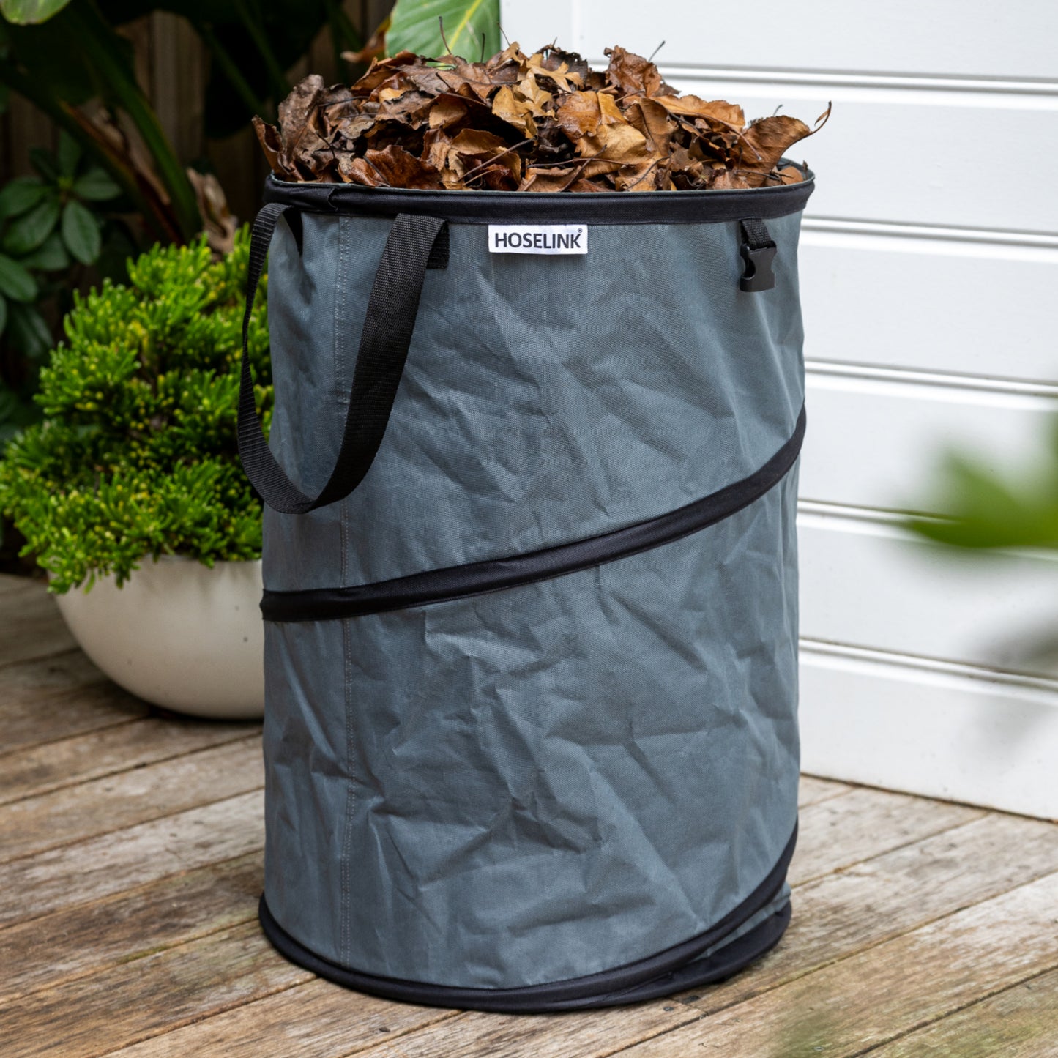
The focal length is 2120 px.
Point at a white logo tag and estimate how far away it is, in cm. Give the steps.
Pixel: (537, 238)
Edges: (489, 238), (587, 239)
Apparent span = sqrt((587 - 489)^2 + (239 - 238)^2) = 98 px
True span ≈ 7.9 cm
Depth = focal length * true span / apparent span = 2120 * 7.9 / 98 = 170.9 cm
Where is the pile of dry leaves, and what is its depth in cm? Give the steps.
Pixel: (525, 129)
Edges: (254, 121), (808, 133)
Apparent span = sqrt((808 - 254)^2 + (133 - 121)^2) = 554 px
True span ≈ 47.0 cm
Depth = focal length * true span / apparent span = 2120 * 47.0 / 554 = 179.9 cm
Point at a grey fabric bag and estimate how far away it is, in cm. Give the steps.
Pixel: (531, 585)
Edges: (525, 1004), (531, 198)
Apparent span = sqrt((531 - 525)^2 + (1004 - 198)^2) = 806 px
True span ≈ 68.3 cm
Depth = focal length * true span / apparent span = 2120 * 68.3 / 806 = 179.6 cm
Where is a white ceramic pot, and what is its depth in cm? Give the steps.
Pixel: (178, 634)
Edges: (59, 598), (263, 661)
Apparent span = sqrt((263 - 59)^2 + (661 - 598)^2) = 214 px
True span ≈ 24.6 cm
Depth = focal length * true span / apparent span = 2120 * 24.6 / 214 = 243.7 cm
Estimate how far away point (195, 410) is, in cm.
237.9
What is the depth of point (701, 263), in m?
1.758
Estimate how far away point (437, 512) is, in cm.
176.1
